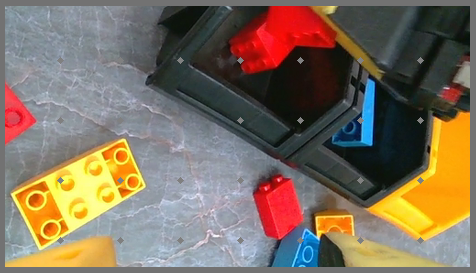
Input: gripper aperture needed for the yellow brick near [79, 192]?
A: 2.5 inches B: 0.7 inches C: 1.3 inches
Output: C
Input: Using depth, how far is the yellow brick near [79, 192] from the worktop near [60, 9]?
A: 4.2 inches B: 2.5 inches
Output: A
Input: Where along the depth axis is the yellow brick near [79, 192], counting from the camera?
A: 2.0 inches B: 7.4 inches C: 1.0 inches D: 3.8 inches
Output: B
